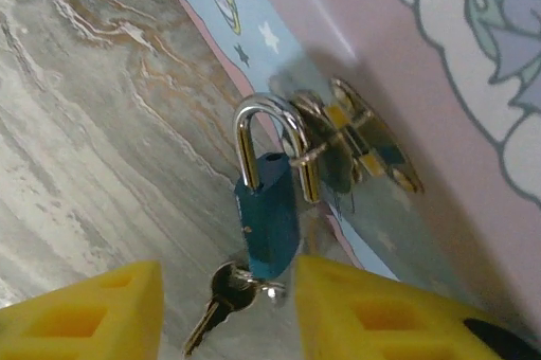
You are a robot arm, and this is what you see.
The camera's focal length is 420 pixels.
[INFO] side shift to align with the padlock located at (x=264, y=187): right: 0.3 inches
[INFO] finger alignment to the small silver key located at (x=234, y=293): right: 0.1 inches / down: 1.0 inches
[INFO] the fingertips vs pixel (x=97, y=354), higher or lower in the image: higher
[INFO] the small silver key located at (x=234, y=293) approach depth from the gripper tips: 0.7 inches
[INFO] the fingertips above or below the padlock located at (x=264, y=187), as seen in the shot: below
